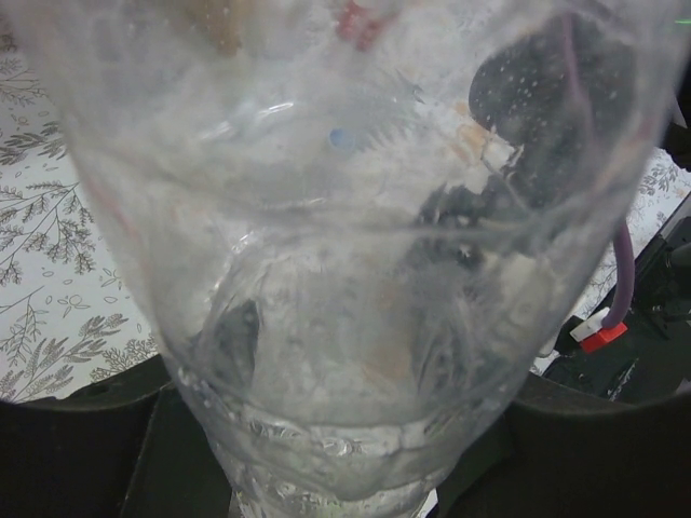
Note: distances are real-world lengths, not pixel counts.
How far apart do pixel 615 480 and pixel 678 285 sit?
2.001 feet

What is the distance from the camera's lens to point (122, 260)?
33.9 centimetres

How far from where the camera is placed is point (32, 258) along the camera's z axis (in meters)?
0.321

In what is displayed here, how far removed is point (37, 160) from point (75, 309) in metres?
0.135

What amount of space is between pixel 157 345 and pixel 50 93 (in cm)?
25.0

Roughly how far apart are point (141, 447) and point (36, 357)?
0.968ft

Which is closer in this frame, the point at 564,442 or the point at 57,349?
the point at 564,442

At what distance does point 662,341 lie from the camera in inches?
19.08

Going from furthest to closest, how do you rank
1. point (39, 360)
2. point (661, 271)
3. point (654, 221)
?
point (654, 221) → point (661, 271) → point (39, 360)

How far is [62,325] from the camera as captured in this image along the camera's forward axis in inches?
12.22

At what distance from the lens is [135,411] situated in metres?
0.067

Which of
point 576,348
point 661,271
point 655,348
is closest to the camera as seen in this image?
point 576,348

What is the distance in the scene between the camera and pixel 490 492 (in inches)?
2.98

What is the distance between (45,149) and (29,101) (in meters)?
0.051

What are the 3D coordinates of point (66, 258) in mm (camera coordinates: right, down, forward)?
(-212, -4, 328)

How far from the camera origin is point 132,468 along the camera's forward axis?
2.61 inches

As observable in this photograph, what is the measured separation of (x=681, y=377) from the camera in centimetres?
47.4

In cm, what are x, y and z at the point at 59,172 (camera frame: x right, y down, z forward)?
(-23.2, -7.6, 35.0)

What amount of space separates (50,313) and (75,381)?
0.180ft

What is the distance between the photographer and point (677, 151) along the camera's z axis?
0.223 m

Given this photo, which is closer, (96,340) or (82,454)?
(82,454)

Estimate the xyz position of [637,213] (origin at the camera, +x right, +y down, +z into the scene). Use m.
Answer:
(0.398, -0.066, 0.554)

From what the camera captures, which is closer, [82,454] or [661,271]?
[82,454]
